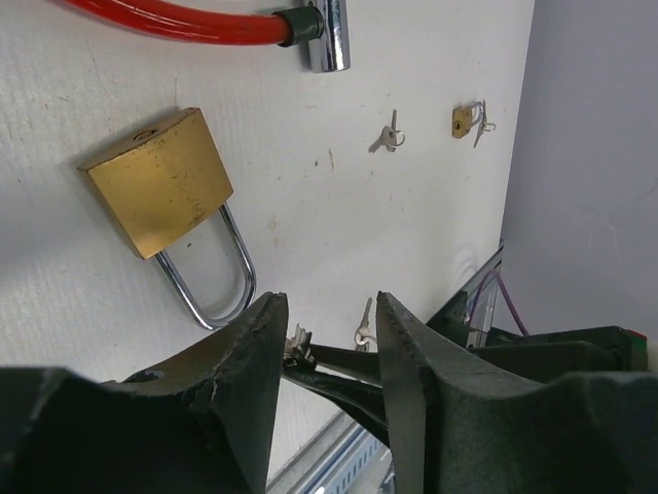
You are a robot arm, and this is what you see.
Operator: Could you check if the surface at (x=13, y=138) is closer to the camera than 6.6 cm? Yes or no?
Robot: no
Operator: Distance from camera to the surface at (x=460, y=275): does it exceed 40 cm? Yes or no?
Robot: yes
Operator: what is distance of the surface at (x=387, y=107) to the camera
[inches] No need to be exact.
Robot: approximately 13 in
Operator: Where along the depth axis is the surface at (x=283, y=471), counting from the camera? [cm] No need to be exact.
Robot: approximately 32 cm
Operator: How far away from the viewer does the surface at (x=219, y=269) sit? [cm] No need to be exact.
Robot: approximately 22 cm
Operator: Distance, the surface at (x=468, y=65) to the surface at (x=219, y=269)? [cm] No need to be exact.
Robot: approximately 37 cm
